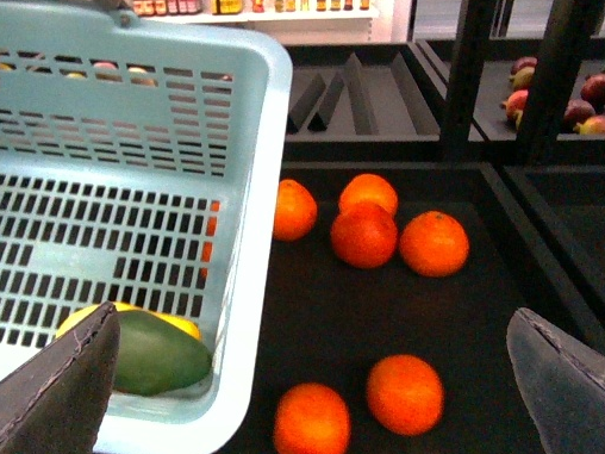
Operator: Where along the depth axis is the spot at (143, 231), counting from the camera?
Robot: Approximately 0.477 m
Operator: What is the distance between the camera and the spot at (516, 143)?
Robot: Approximately 0.848 m
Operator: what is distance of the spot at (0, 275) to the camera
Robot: Approximately 0.445 m
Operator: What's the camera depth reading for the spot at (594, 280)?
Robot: Approximately 0.607 m
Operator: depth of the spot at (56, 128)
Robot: Approximately 0.441 m
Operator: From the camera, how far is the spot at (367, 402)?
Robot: Approximately 0.511 m
